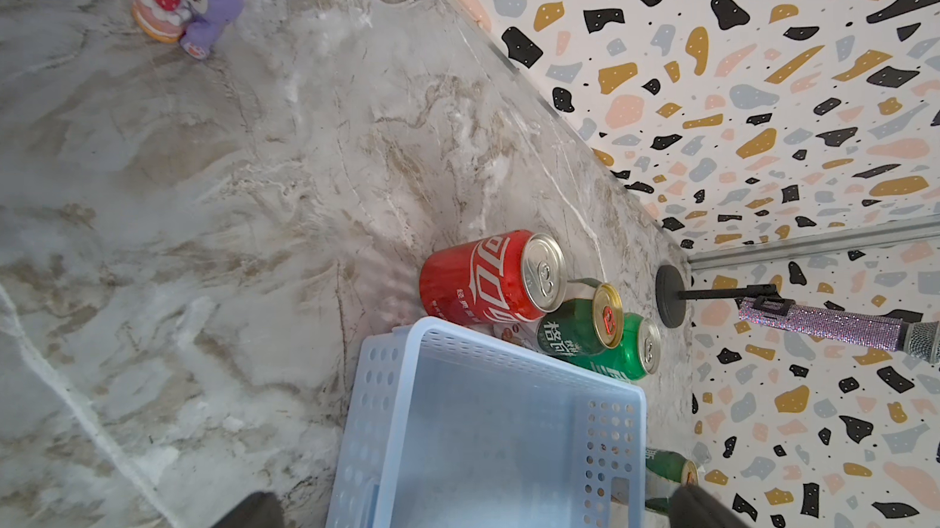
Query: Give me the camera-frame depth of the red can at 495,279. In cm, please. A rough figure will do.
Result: Roughly 29 cm.
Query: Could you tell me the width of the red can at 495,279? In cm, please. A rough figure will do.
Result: Just about 6 cm.
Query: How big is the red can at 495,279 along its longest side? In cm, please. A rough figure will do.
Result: Around 12 cm, longest side.
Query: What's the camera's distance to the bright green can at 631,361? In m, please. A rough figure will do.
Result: 0.39 m, roughly.
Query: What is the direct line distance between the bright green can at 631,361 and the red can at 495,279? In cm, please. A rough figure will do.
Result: Around 19 cm, point to point.
